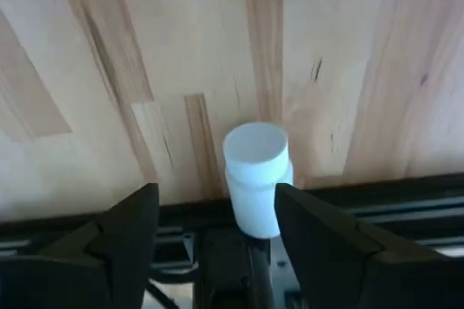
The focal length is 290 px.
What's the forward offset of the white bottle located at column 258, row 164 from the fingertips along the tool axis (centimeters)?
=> ~4.4 cm
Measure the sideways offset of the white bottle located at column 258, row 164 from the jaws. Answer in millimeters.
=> 22 mm right
